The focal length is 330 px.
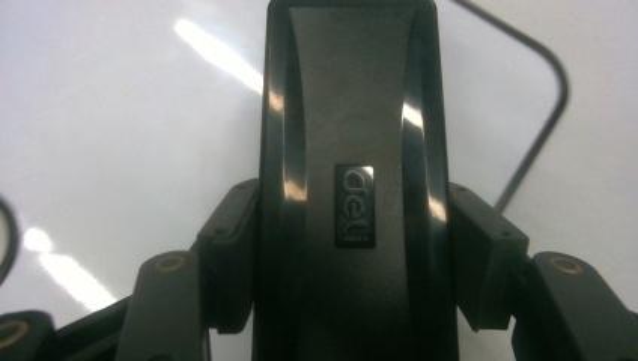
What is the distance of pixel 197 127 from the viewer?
0.393 feet

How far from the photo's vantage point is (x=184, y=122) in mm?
120

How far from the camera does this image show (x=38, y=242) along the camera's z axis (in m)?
0.112

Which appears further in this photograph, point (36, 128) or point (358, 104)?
point (36, 128)

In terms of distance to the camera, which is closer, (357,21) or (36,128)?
(357,21)

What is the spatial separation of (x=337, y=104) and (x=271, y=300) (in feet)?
0.162

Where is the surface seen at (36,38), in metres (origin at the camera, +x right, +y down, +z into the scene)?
(-0.110, -0.055, 0.127)

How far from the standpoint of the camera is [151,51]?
0.126 meters

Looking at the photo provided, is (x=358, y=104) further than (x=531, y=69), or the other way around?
(x=531, y=69)

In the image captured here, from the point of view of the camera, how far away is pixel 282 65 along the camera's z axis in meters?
0.083

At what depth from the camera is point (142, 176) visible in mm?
117

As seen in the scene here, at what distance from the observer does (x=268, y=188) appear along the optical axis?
0.260 feet

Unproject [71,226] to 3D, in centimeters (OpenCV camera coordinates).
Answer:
(-8.6, 1.6, 11.3)

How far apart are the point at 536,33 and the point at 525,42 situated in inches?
0.43

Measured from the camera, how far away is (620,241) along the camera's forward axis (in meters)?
0.117

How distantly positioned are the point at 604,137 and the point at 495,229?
0.314 ft

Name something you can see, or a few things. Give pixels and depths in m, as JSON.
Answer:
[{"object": "black eraser", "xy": [354, 151], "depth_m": 0.079}]

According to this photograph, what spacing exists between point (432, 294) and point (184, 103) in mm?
105
